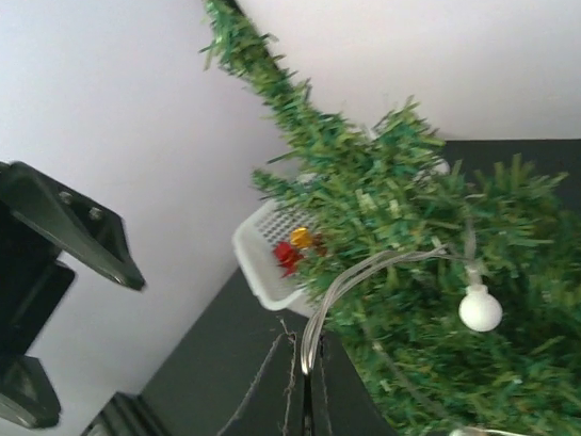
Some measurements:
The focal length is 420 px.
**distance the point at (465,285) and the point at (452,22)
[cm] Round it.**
The distance is about 53 cm.

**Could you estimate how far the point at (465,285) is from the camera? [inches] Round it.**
About 9 in from the camera.

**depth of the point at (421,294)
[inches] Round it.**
Roughly 9 in.

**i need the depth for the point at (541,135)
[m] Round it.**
0.68 m or so.

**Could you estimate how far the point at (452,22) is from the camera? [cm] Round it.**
I'd say 61 cm.

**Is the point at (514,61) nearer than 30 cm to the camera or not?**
no

